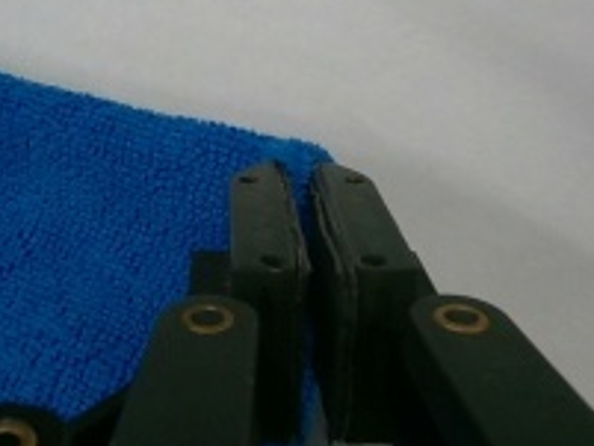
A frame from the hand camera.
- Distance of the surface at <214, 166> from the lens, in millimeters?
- The surface at <214, 166> sits about 108 millimeters away.
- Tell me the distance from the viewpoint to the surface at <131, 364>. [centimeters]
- 9.7 centimeters or so.
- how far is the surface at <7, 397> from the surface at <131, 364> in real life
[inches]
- That's roughly 0.8 inches.
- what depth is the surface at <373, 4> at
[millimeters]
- Looks like 148 millimeters.
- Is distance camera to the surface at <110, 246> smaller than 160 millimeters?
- yes
